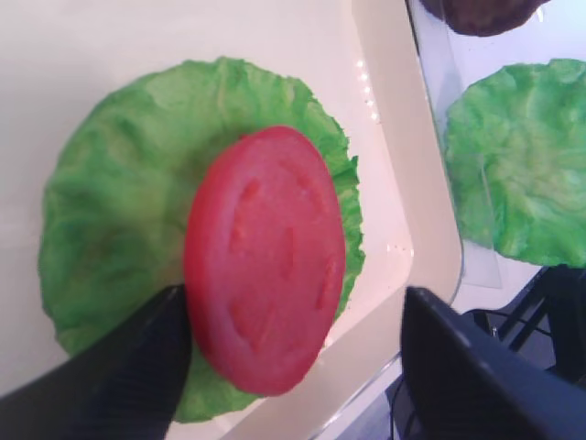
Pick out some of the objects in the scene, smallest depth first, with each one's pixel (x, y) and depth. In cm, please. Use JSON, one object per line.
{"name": "green lettuce leaf", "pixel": [117, 199], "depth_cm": 12.8}
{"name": "white tray", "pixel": [59, 59], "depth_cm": 13.8}
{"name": "green lettuce leaf", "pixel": [515, 153], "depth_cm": 24.9}
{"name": "white tray", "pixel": [451, 61], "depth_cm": 26.5}

